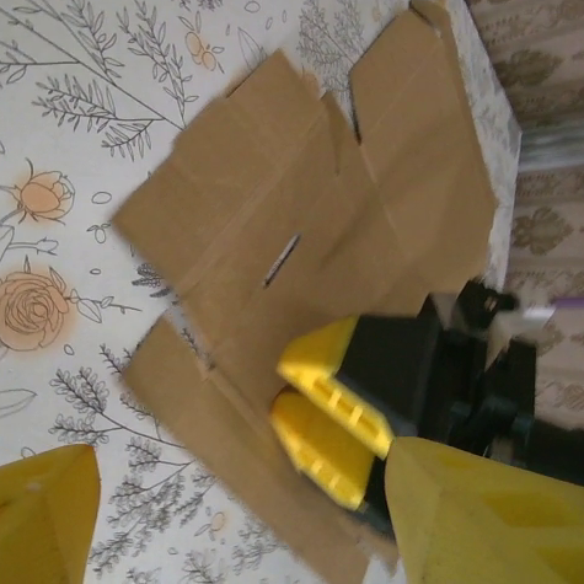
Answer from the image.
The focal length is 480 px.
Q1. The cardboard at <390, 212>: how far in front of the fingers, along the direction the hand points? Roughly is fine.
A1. About 0.27m, forward only.

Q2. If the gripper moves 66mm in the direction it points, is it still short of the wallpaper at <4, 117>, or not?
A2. Yes

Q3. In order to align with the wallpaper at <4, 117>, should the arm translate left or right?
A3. Going by the photo, left.

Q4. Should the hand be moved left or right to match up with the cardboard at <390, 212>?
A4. From what I can see, right.

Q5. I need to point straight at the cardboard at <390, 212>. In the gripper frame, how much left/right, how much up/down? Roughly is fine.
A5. Move the gripper 0.11m to the right and 0.03m down.

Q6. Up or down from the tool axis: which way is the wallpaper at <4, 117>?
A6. In the tool frame, pointing straight at the wallpaper at <4, 117> requires the gripper to move up.

